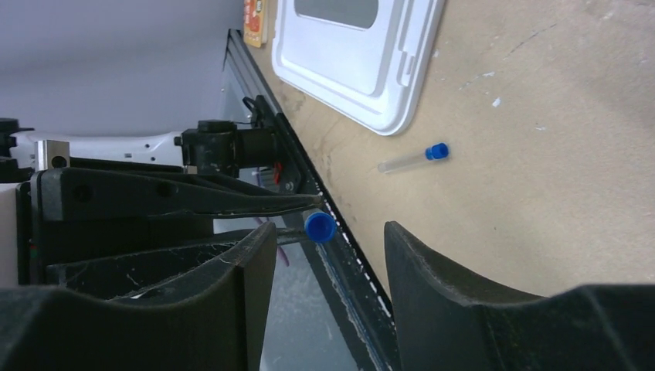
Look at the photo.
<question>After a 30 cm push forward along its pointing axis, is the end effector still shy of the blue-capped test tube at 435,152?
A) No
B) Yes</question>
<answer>A</answer>
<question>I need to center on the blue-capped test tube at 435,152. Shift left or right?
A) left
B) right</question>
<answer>B</answer>
